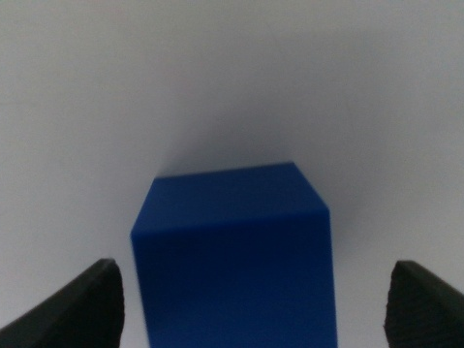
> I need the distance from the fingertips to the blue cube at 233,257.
1.1 cm
